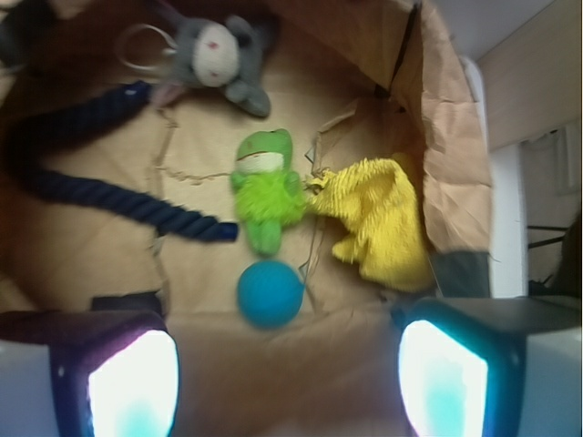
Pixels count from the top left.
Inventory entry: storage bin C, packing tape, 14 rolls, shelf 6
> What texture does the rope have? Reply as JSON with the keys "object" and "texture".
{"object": "rope", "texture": "twisted"}
> How far is it from point [128, 255] over to the green frog plush at [264, 188]?
10.3 centimeters.
> From the camera, how far is the grey mouse toy at [214, 54]?
17.1 centimeters.
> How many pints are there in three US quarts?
There are six pints in three US quarts.
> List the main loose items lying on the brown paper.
Grey plush, navy rope, green plush, yellow cloth, blue ball
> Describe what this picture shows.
A gripper's view looks down at a few soft toys, a rope, a cloth and a ball lying on creased brown paper.
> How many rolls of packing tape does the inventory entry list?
The entry lists 14 rolls of packing tape.
